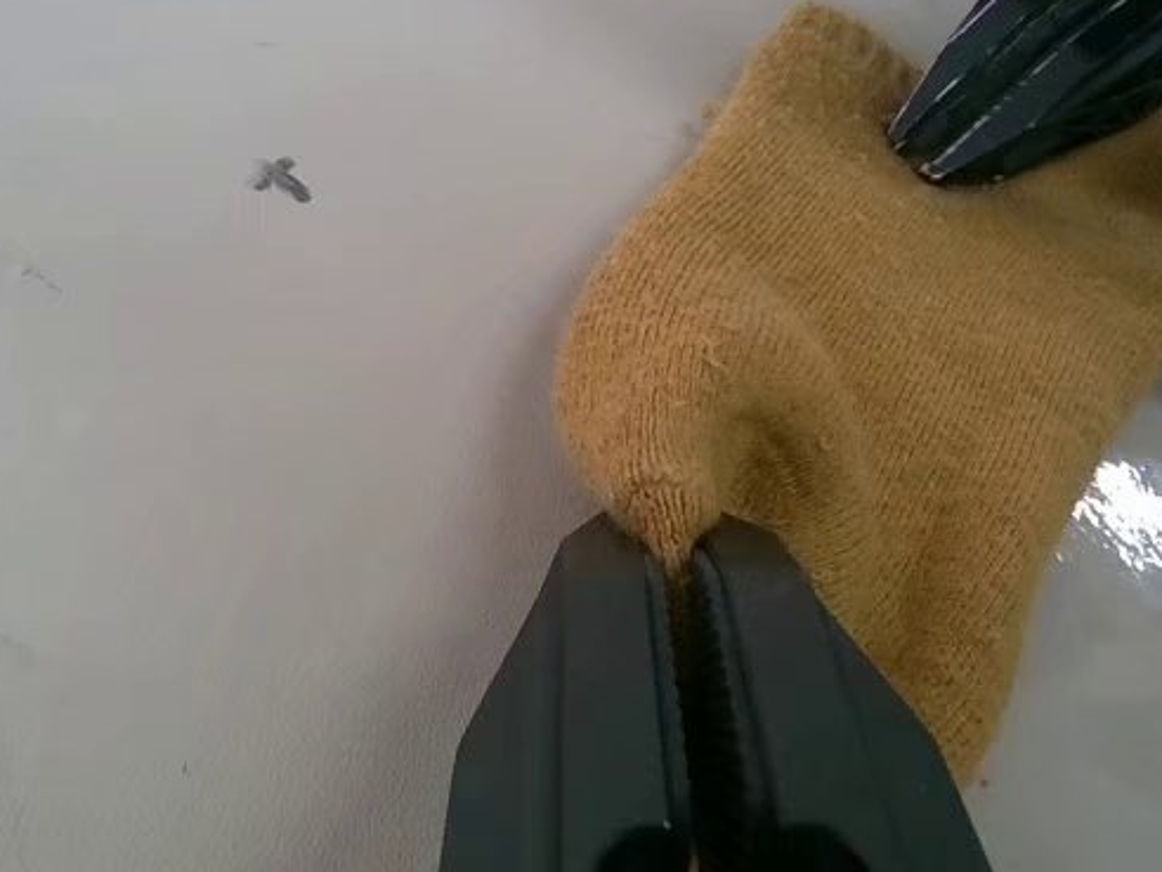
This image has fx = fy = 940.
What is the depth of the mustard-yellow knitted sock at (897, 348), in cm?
13.1
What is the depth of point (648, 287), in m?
0.113
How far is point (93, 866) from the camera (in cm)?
7.7
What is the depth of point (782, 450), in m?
0.105
